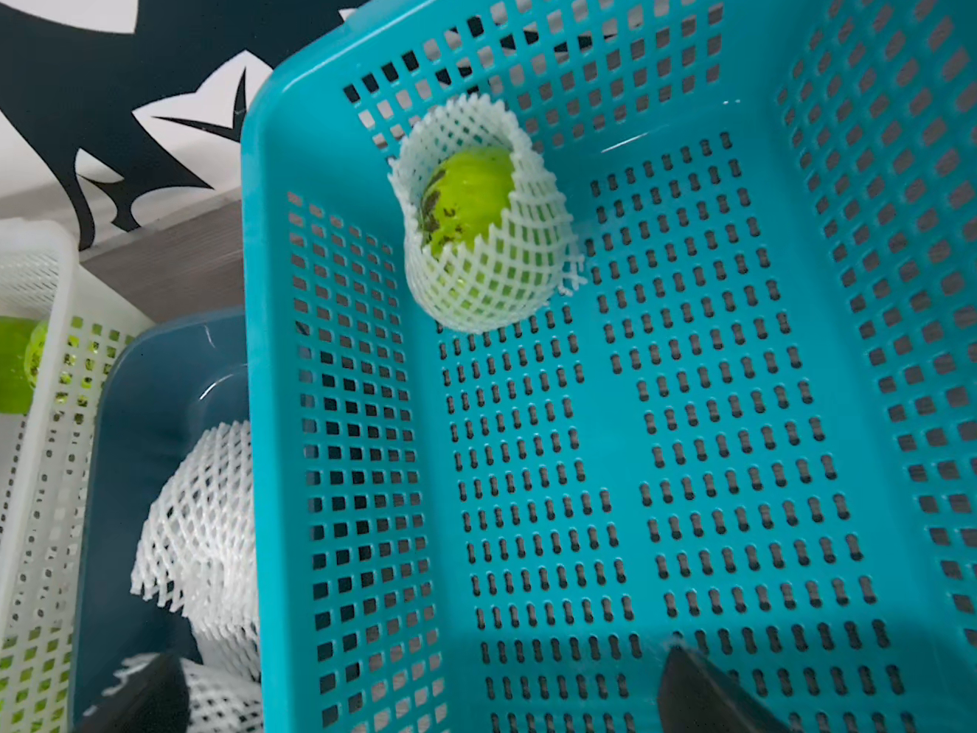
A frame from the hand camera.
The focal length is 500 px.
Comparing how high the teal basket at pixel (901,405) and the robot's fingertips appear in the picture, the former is higher.
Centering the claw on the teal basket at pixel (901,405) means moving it 7 inches to the right and 0 inches up.
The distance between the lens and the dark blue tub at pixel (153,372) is 12 inches.
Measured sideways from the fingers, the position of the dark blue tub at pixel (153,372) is 7 inches to the left.
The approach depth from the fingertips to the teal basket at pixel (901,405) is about 4 inches.
